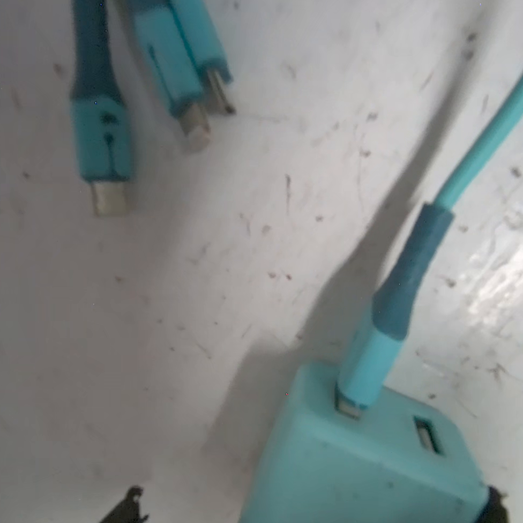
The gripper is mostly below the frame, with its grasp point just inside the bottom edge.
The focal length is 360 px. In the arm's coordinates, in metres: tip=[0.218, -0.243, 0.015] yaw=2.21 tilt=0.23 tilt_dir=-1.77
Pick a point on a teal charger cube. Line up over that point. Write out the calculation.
Teal charger cube: pixel (357, 507)
Where the gripper would land: (287, 518)
Gap right in the image ≈ 0.016 m
Gap up in the image ≈ 0.024 m
Image right, in the arm's axes = (cos(yaw), sin(yaw)) = (cos(2.21), sin(2.21)) = (-0.597, 0.803)
Image up, in the arm's axes = (-sin(yaw), cos(yaw)) = (-0.803, -0.597)
Move = gap right × image right + gap up × image up = 0.016 × (-0.597, 0.803) + 0.024 × (-0.803, -0.597) = (-0.029, -0.001) m
New position = tip + move = (0.218, -0.243) + (-0.029, -0.001) = (0.189, -0.244) m
Length of the move = √((-0.029)² + (-0.001)²) = 0.029 m
Lined up before moving (within 0.02 m)? 0.029 ≥ 0.02, so no
